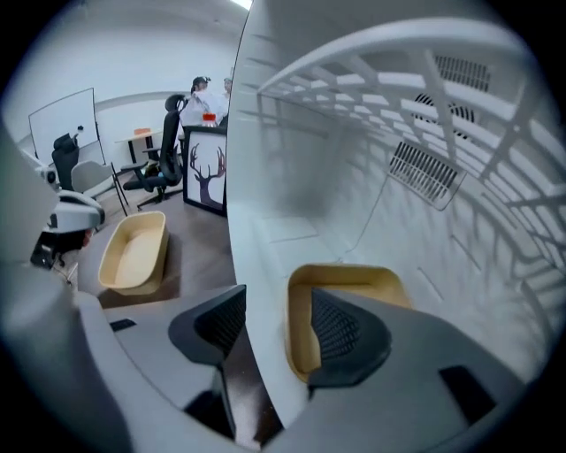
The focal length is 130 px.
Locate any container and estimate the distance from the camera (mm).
(354,278), 157 mm
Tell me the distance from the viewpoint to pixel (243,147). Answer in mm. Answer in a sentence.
The distance between the lens and pixel (243,147) is 206 mm.
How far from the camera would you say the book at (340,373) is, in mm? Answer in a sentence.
I can't spot any book.
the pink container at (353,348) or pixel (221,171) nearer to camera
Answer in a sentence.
I can't tell, because I don't see any pink container.
